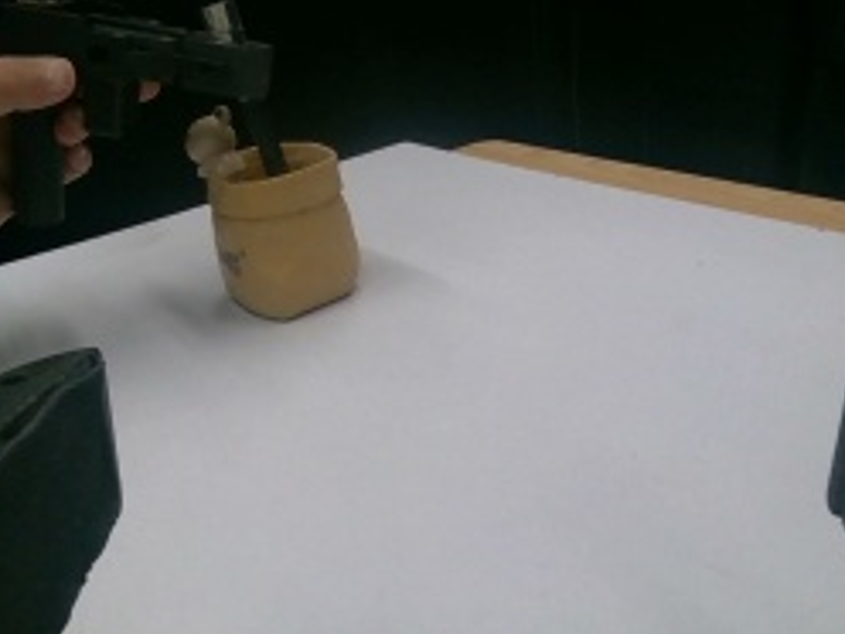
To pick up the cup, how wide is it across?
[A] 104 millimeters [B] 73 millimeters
[B] 73 millimeters

